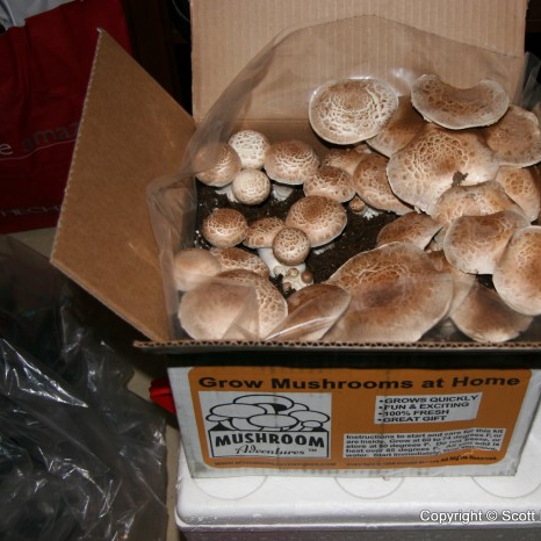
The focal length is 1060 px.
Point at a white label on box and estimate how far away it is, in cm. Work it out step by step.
Position in the image: (426, 408)
Edge pixels: (374, 411), (480, 405)
Size in the image = sqrt((480 - 374)**2 + (411 - 405)**2) = 106 px
Physical size ~ 8.4 cm
Distance from the camera = focal length * physical size / size in the image = 1060 * 8.4 / 106 = 84.0 cm
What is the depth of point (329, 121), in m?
0.961
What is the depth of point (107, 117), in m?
0.859
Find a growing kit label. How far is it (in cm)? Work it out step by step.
Position in the image: (353, 416)
Edge pixels: (195, 418), (518, 413)
Size in the image = sqrt((518 - 195)**2 + (418 - 413)**2) = 323 px
Physical size ~ 25.6 cm
Distance from the camera = focal length * physical size / size in the image = 1060 * 25.6 / 323 = 84.0 cm
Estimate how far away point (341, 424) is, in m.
0.853
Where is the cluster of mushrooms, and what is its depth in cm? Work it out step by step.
Position in the image: (413, 253)
Edge pixels: (177, 267), (539, 187)
Size in the image = sqrt((539 - 177)**2 + (267 - 187)**2) = 371 px
Physical size ~ 31.5 cm
Distance from the camera = focal length * physical size / size in the image = 1060 * 31.5 / 371 = 90.0 cm
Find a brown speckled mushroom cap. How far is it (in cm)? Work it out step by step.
Position in the image: (390, 295)
Edge pixels: (323, 339), (449, 274)
Size in the image = sqrt((449 - 323)**2 + (339 - 274)**2) = 142 px
Physical size ~ 10.8 cm
Distance from the camera = focal length * physical size / size in the image = 1060 * 10.8 / 142 = 80.6 cm
